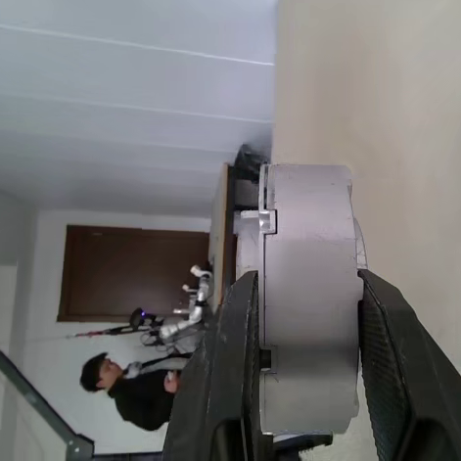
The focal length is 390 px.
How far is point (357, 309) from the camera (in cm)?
8.9
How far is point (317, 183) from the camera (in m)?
0.104
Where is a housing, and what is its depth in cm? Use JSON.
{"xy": [309, 286], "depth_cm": 9.0}
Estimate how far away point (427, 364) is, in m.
0.068
